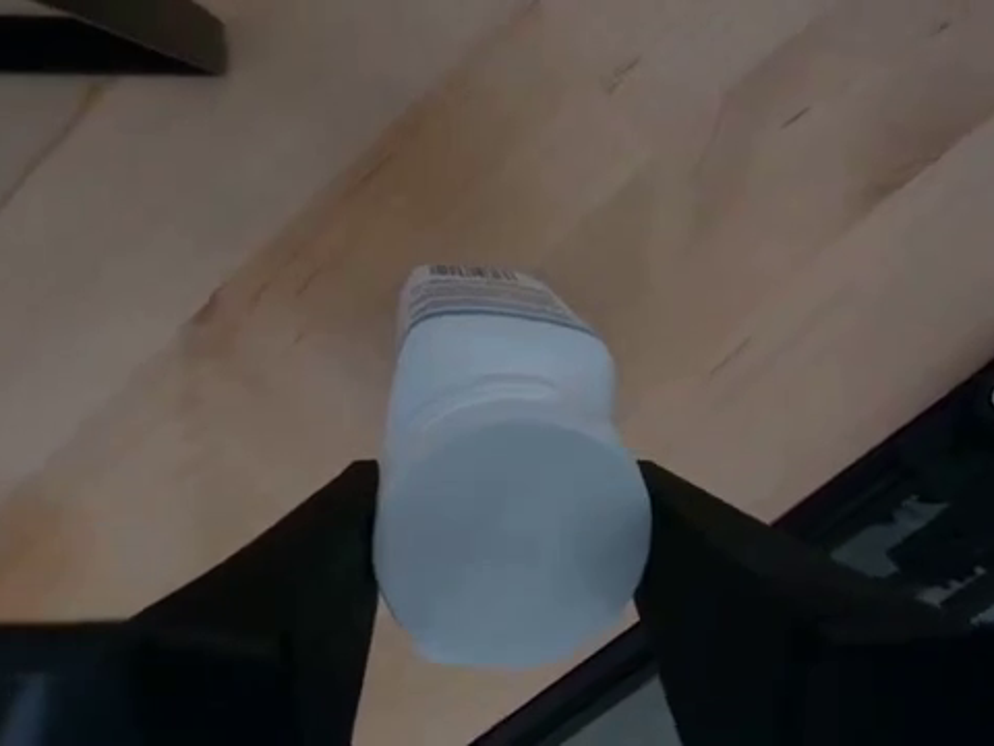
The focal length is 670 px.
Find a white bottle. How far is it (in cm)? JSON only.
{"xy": [512, 506], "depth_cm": 9.1}
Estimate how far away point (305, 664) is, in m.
0.064
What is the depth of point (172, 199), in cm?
15.6
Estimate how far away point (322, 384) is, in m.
0.173
